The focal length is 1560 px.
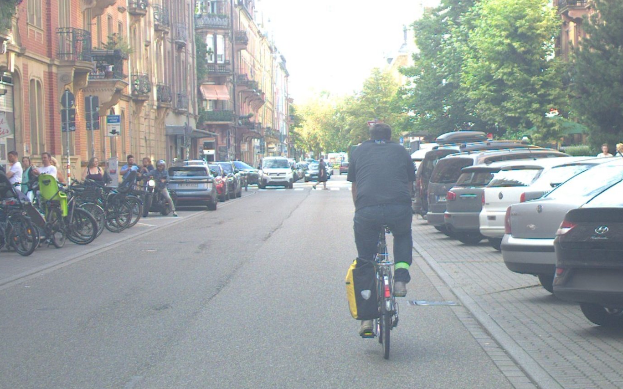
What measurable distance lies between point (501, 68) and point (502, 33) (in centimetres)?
243

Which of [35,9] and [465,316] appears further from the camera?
[35,9]

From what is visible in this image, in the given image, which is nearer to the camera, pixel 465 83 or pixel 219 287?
pixel 219 287

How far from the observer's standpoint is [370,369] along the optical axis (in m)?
11.6

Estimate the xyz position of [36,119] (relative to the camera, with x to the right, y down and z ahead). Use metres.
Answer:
(-7.38, -2.00, 42.14)

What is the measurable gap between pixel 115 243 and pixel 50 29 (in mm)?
16595

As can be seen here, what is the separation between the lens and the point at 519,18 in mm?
65015

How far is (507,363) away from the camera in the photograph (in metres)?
11.9

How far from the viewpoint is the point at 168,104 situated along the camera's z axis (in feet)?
232

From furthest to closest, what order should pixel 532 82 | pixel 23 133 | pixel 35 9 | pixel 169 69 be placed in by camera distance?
pixel 169 69
pixel 532 82
pixel 35 9
pixel 23 133

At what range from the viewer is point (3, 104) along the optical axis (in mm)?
38277

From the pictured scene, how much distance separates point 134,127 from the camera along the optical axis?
54.3m

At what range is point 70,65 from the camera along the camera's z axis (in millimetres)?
46496

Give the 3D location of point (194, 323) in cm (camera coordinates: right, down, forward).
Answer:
(-112, 123, 1503)

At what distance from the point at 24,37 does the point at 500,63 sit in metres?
33.4

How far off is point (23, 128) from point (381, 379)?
2639 centimetres

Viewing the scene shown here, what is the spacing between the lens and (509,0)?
2646 inches

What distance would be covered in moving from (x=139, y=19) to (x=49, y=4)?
18.7m

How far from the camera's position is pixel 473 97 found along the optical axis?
73.6 meters

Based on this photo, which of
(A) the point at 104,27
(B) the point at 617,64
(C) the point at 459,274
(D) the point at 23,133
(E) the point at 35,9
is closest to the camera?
(C) the point at 459,274

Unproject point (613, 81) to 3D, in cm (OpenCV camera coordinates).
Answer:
(926, -346, 4770)

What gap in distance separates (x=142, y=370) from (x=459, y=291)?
767 cm

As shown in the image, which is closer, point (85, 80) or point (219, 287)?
point (219, 287)
